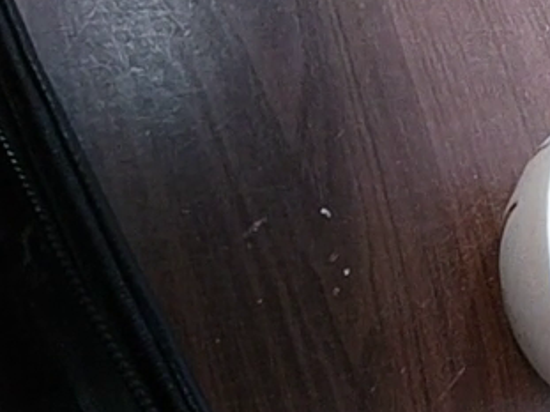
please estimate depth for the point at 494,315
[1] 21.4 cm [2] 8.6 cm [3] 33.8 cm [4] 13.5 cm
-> 1
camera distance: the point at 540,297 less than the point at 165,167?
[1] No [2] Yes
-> 2
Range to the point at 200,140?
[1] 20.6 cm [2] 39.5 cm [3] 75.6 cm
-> 1
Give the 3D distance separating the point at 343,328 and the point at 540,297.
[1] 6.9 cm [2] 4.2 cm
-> 1
